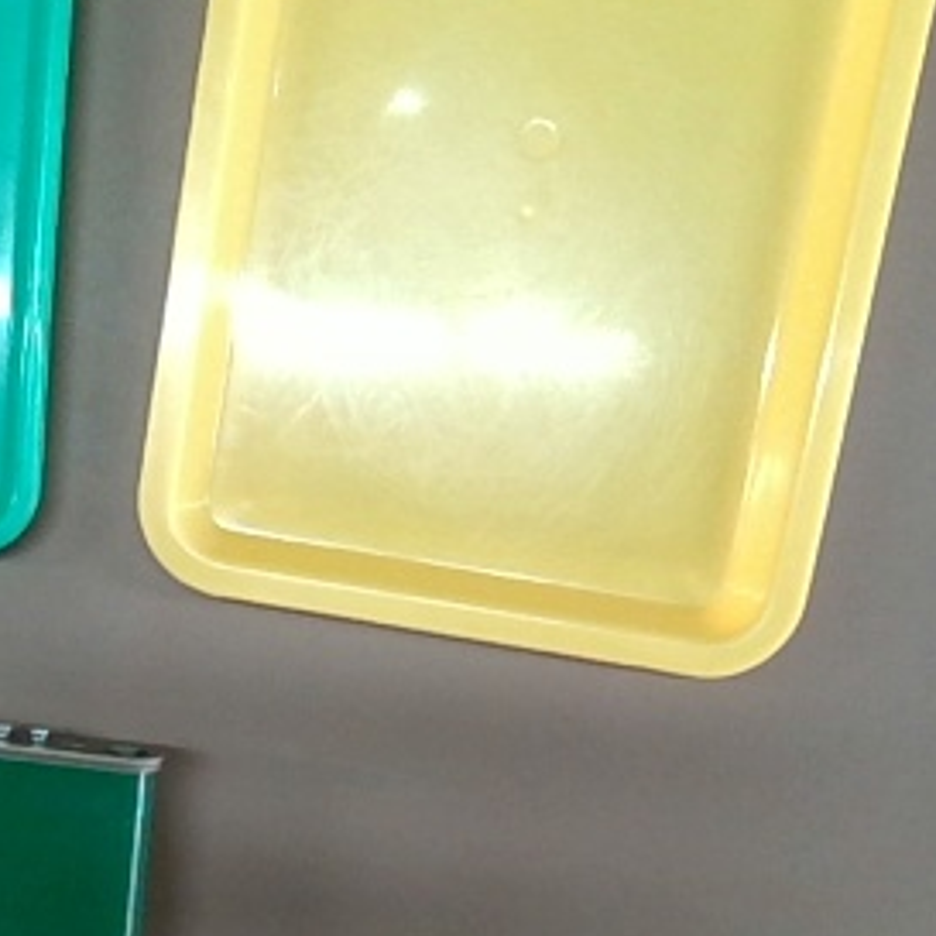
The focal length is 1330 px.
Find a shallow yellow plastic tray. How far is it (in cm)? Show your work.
Position in the image: (553, 108)
Opposite edges: (189, 165), (874, 267)
Apparent span = sqrt((874 - 189)^2 + (267 - 165)^2) = 693 px
Real span: about 26.2 cm
Distance from the camera = focal length * real span / apparent span = 1330 * 26.2 / 693 = 50.3 cm
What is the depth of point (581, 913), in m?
0.568
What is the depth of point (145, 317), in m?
0.534
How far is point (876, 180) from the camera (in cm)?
49.4
